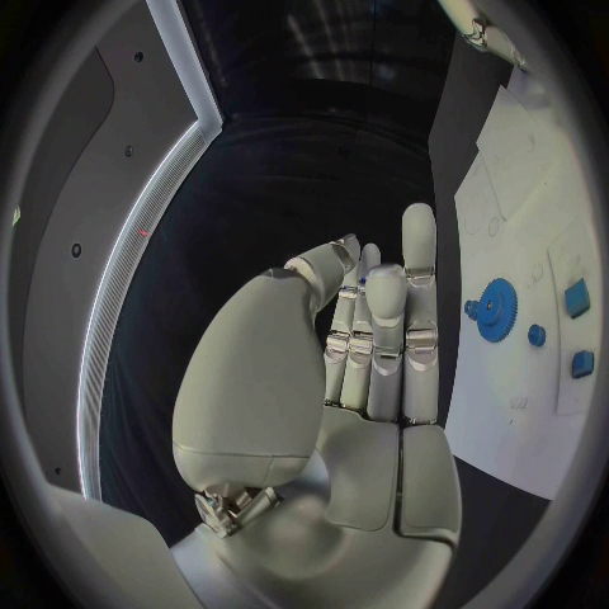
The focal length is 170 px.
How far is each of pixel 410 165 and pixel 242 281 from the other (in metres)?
0.933

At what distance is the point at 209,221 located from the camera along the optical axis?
821mm

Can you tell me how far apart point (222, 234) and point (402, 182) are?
89.1cm

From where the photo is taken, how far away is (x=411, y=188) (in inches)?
25.33

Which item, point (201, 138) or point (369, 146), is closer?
point (369, 146)

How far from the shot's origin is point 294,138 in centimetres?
86.8

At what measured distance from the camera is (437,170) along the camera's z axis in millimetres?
362

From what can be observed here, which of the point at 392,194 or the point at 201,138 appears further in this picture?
the point at 201,138

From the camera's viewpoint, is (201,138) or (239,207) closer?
(239,207)

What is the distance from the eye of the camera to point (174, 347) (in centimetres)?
67.6

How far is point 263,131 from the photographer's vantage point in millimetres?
969

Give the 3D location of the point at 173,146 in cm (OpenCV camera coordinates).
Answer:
(-106.7, -101.7, 89.9)

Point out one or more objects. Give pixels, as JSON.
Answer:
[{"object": "blue gear", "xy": [496, 308]}]

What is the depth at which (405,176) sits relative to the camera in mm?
667

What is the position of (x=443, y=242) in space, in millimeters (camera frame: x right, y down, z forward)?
(304, -113, 307)

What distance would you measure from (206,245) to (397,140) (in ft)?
3.832

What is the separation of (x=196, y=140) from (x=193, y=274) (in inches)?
44.36

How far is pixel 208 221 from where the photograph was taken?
823mm
